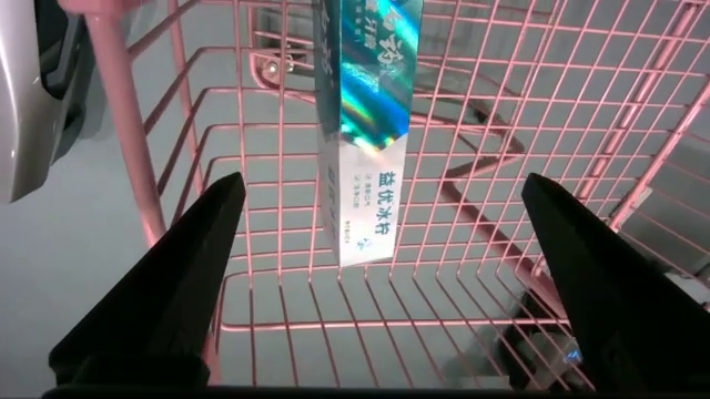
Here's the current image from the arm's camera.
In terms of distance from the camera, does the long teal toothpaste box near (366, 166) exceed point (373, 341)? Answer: no
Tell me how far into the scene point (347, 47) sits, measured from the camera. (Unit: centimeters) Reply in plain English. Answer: The depth of point (347, 47) is 15.7 cm.
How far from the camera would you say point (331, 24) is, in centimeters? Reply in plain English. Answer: From the viewpoint of this photo, point (331, 24) is 16.3 cm away.
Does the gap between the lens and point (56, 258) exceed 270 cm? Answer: no
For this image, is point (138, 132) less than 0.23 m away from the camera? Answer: yes
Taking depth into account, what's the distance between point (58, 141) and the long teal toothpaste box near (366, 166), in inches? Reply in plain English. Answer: Point (58, 141) and the long teal toothpaste box near (366, 166) sit about 29.6 in from each other.
